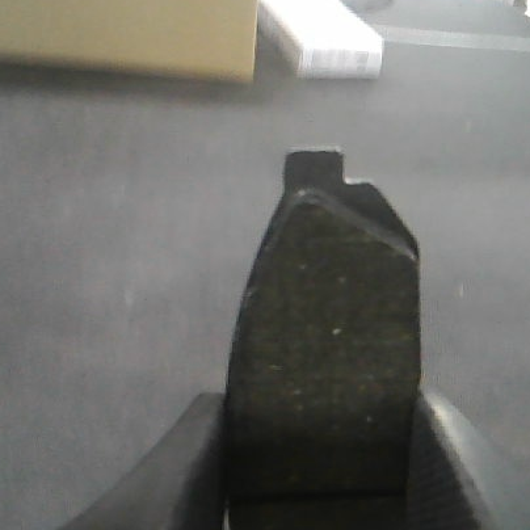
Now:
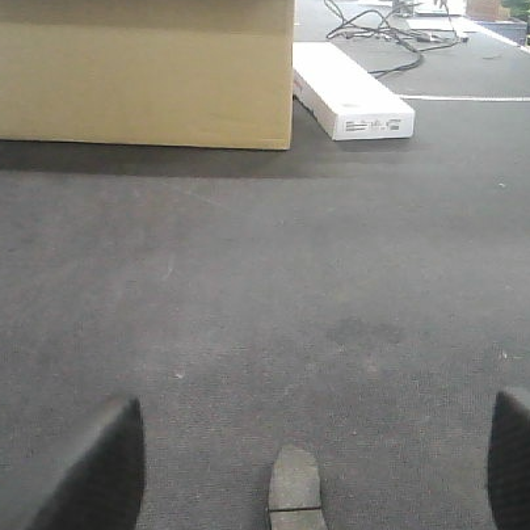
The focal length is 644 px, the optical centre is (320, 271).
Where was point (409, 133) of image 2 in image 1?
[377, 71]
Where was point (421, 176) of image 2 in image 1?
[387, 114]
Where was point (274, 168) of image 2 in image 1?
[236, 97]
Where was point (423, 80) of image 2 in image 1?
[392, 21]
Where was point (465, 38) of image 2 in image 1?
out of view
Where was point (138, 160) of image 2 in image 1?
[91, 81]
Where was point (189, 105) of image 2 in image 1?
[147, 25]
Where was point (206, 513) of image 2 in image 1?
[152, 432]
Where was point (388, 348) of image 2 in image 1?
hidden
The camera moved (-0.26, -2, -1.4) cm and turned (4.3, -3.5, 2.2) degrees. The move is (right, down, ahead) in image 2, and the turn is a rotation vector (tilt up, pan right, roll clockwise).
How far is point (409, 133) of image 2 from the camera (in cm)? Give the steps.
Match in image 1: (377, 71)
Lens distortion: small
Corrected for the turn = (377, 71) rotated by (-4.3, 3.5, -2.2) degrees = (409, 119)
Disparity in y = 119 - 133 = -14 px
Pixels from centre = 119 - 271 = -152 px
Depth = (focal length × move down - pixels from centre × move ahead) / disparity = (644 × (-2) - (-152) × (-1.4)) / (-14) = (-1288 - 212.8) / (-14) = -1500.8 / (-14) = 107.2 cm
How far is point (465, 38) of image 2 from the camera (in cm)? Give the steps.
Match in image 1: out of view, so can't triangulate
Estimated depth ≈ 193.5 cm
